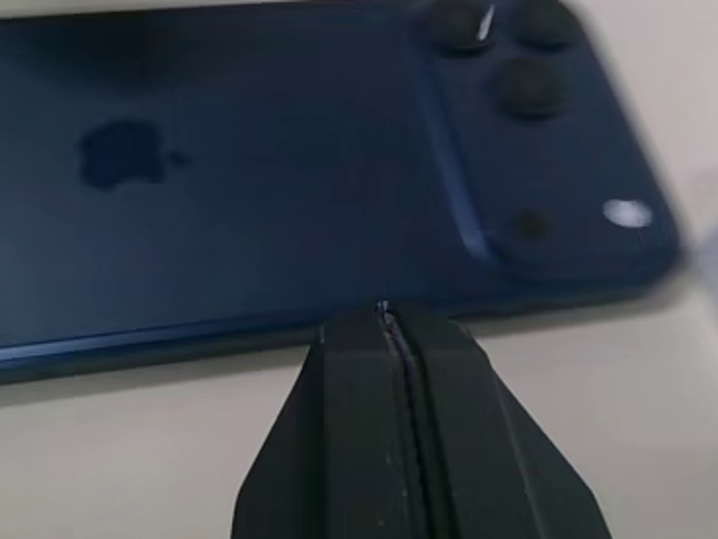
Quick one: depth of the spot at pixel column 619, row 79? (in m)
0.174
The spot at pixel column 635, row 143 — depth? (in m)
0.155
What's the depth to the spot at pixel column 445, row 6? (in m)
0.162
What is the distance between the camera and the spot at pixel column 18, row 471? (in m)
0.116
